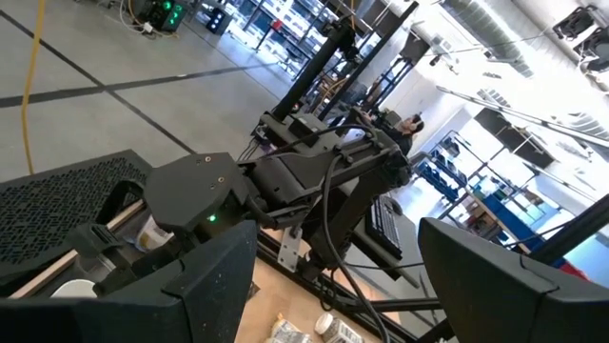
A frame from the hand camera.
The surface at (529, 154) and the surface at (217, 324) are 5.79 meters apart.
In camera coordinates, the surface at (235, 234) has a depth of 0.09 meters.
The distance from the camera to the surface at (245, 66) is 5.09 meters.
